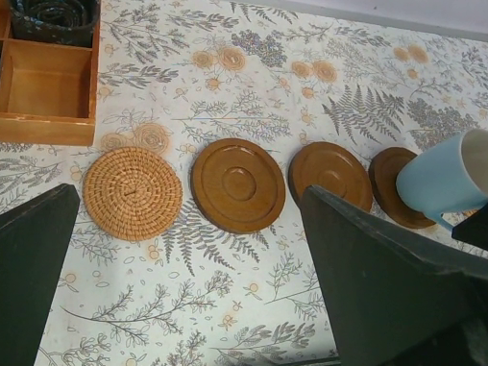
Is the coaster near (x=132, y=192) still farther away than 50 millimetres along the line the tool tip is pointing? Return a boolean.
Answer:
True
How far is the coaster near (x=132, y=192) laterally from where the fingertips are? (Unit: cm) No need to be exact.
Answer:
Estimate: 6 centimetres left.
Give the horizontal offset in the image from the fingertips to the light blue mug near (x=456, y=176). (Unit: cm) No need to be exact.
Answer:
My estimate is 28 centimetres right.
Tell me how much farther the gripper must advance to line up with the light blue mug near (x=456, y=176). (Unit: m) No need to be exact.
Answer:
About 0.14 metres, forward only.
